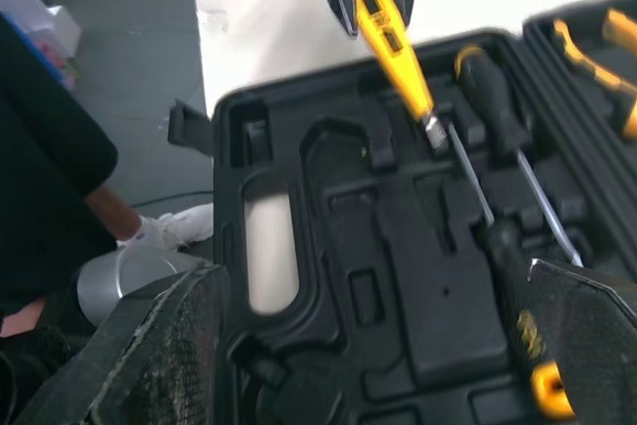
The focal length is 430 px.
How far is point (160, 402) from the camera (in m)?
0.063
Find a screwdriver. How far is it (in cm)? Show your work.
Position in the image: (380, 20)
Endpoints: (382, 68), (413, 52)
Size in pixels = sqrt((413 - 382)**2 + (68 - 52)**2) = 35 px
True size ~ 1.7 cm
Distance from the camera = focal length * true size / size in pixels = 430 * 1.7 / 35 = 20.9 cm
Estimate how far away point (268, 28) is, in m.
0.368
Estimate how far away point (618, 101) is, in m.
0.222
